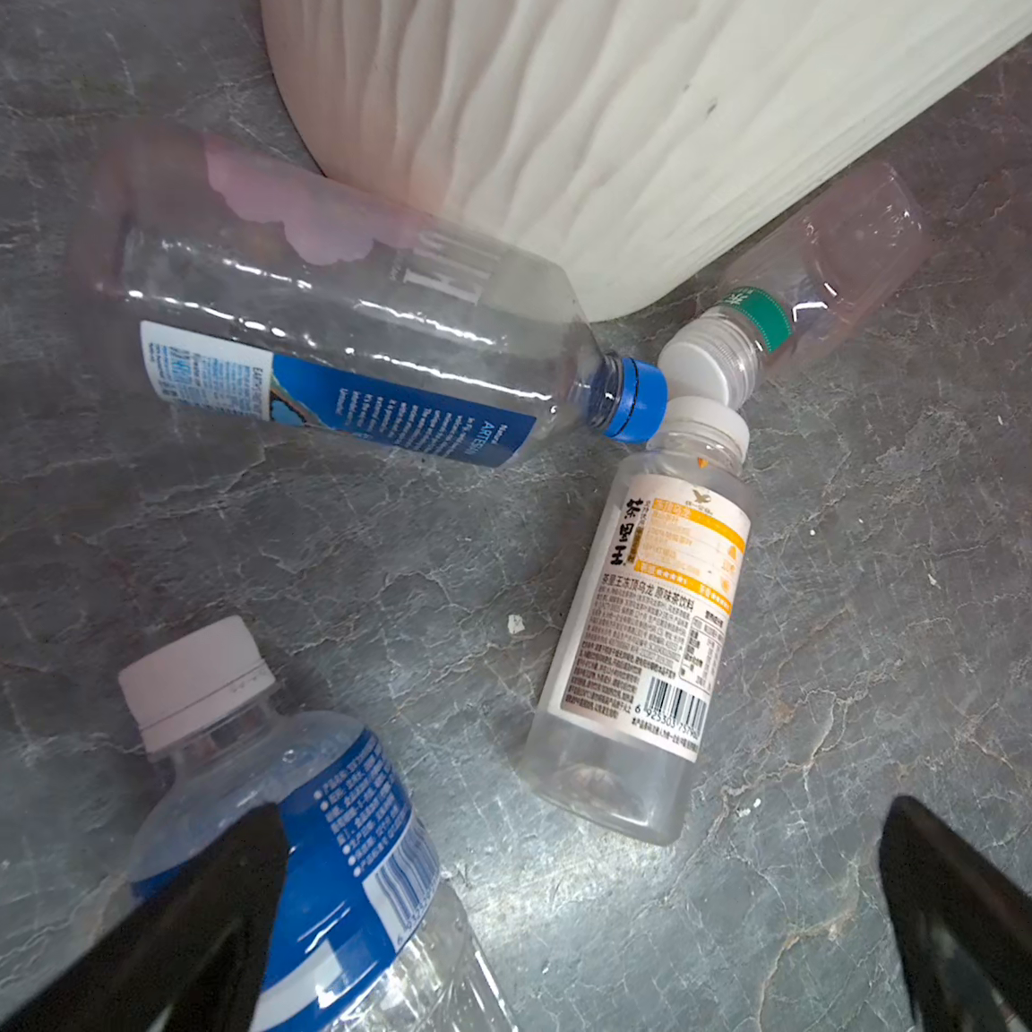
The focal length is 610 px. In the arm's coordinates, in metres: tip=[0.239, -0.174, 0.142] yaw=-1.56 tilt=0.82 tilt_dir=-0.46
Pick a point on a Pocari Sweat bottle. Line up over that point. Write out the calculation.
Pocari Sweat bottle: pixel (377, 962)
Where the gripper would land: (407, 737)
Offset right in the image ≈ -0.015 m
Offset up in the image ≈ -0.039 m
Image right, in the arm's axes = (cos(yaw), sin(yaw)) = (cos(-1.56), sin(-1.56)) = (0.011, -1.000)
Image up, in the arm's axes = (-sin(yaw), cos(yaw)) = (1.000, 0.011)
Move = offset right × image right + offset up × image up = -0.015 × (0.011, -1.000) + (-0.039) × (1.000, 0.011) = (-0.039, 0.015) m
Target = tip + move = (0.239, -0.174) + (-0.039, 0.015) = (0.200, -0.159) m
Distance to move = √((-0.039)² + 0.015²) = 0.042 m
Lined up already (within 0.02 m)? 0.042 ≥ 0.02, so no
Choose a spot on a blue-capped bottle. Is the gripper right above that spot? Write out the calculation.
Blue-capped bottle: pixel (281, 298)
Where the gripper would land: (407, 737)
Offset right in the image ≈ -0.051 m
Offset up in the image ≈ 0.112 m
Image right, in the arm's axes = (cos(yaw), sin(yaw)) = (cos(-1.56), sin(-1.56)) = (0.011, -1.000)
Image up, in the arm's axes = (-sin(yaw), cos(yaw)) = (1.000, 0.011)
Move = offset right × image right + offset up × image up = -0.051 × (0.011, -1.000) + 0.112 × (1.000, 0.011) = (0.111, 0.052) m
Target = tip + move = (0.239, -0.174) + (0.111, 0.052) = (0.350, -0.122) m
Distance to move = √(0.111² + 0.052²) = 0.123 m
Lined up (within 0.02 m)? 0.123 ≥ 0.02, so no
